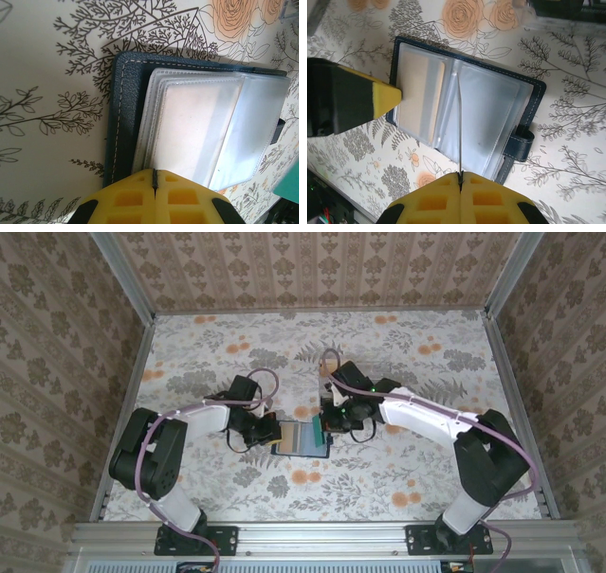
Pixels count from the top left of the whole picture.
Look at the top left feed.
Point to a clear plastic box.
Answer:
(290, 6)

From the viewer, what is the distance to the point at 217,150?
117 mm

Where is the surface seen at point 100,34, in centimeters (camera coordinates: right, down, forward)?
(-1.8, -2.8, 6.4)

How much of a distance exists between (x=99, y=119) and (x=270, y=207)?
41.2 centimetres

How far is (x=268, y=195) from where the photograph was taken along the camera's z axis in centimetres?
30.0

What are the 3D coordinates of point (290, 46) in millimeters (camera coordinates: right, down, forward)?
(118, -55, 152)

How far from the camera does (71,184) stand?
7.9cm

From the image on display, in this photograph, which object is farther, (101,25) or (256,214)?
(256,214)

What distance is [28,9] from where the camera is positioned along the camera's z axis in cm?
5.1

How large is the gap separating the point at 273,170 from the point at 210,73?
0.823 feet

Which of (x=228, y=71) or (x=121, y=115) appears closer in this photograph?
(x=121, y=115)

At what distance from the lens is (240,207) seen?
23.5 centimetres

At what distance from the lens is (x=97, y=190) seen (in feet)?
0.289

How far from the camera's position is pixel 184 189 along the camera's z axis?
7.1 centimetres

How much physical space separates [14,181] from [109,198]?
35mm

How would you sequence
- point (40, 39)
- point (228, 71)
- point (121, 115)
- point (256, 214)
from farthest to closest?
point (256, 214)
point (228, 71)
point (121, 115)
point (40, 39)

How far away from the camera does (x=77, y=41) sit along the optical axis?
0.198 feet

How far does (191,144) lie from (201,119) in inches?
0.59
